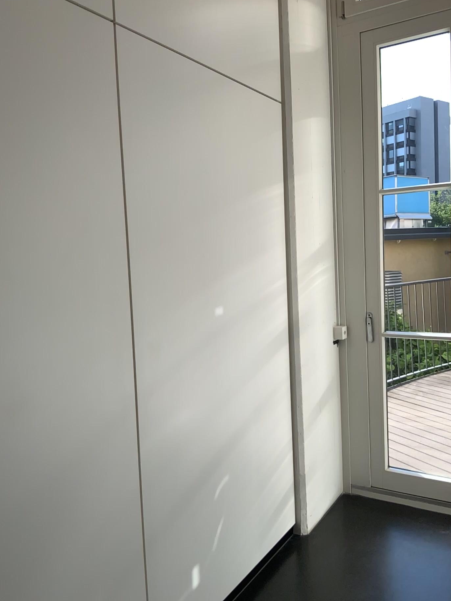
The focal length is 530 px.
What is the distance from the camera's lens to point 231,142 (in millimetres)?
2142

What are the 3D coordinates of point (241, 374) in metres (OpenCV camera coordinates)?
(0.07, 0.32, 2.24)

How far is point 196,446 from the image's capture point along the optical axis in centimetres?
197

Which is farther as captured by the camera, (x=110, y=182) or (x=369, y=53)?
(x=369, y=53)

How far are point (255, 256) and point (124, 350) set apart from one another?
2.99ft

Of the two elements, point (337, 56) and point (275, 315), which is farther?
point (337, 56)

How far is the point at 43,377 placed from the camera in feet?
4.49

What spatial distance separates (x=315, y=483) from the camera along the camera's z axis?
280cm

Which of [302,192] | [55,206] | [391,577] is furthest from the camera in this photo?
[302,192]

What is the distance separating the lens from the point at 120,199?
1.60 meters

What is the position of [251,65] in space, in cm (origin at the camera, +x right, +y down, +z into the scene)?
(11, -102, 227)

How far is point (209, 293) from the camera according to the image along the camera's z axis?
203 cm

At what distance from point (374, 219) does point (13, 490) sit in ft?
7.39

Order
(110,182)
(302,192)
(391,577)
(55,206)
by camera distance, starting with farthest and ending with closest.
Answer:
(302,192) → (391,577) → (110,182) → (55,206)

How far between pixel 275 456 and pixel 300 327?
2.09 ft

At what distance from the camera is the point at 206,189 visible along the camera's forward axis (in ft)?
6.55

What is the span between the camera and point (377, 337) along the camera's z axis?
293 cm

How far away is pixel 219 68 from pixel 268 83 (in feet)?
1.40

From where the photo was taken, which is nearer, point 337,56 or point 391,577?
point 391,577

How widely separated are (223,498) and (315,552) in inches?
27.4

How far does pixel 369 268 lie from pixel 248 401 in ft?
3.69

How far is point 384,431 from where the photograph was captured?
299cm

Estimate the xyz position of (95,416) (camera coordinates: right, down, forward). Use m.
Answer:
(-0.38, 0.34, 1.53)
